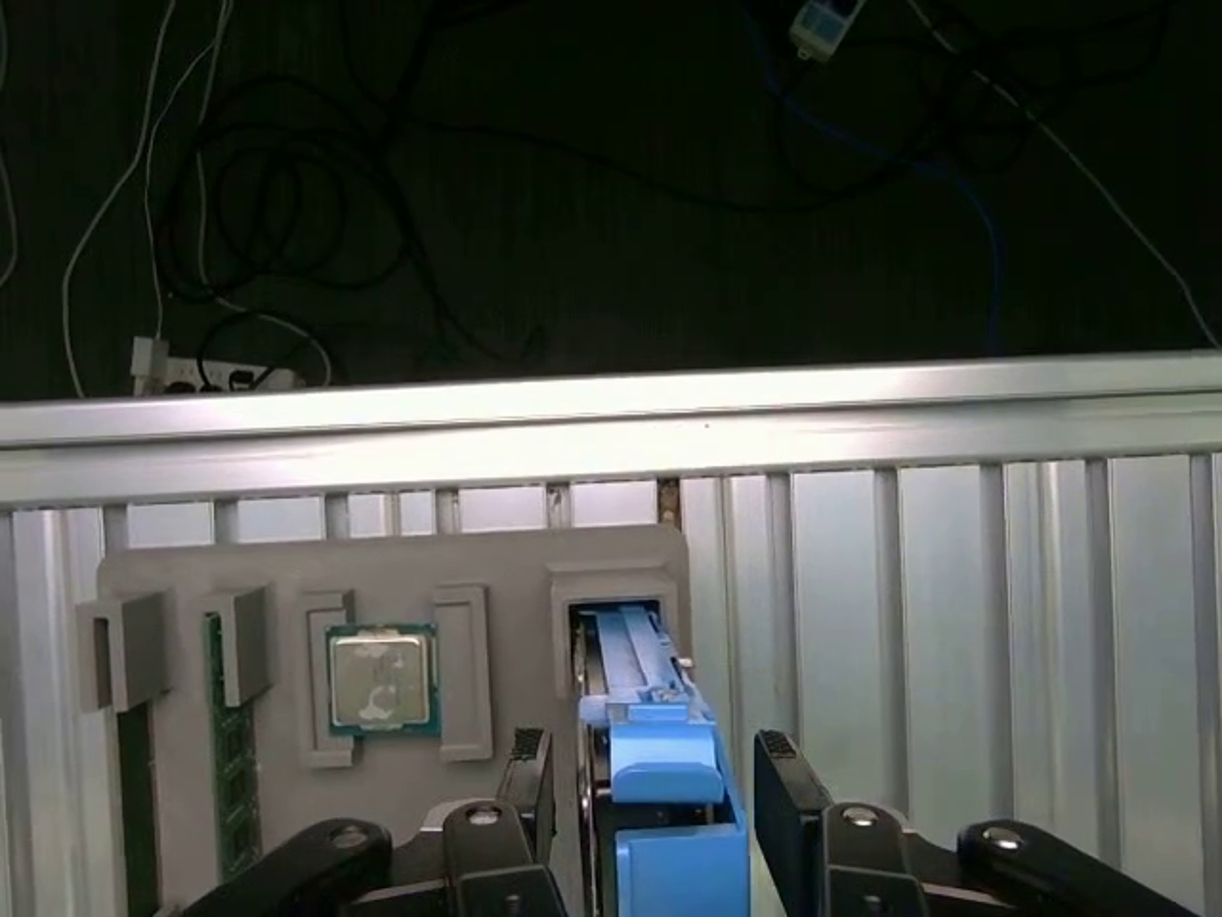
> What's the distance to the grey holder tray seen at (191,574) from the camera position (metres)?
0.261
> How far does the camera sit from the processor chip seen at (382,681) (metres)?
0.251
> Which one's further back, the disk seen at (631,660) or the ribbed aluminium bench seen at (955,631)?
ribbed aluminium bench
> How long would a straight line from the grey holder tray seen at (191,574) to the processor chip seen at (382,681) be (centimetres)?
7.8
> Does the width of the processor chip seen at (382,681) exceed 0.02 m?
Yes
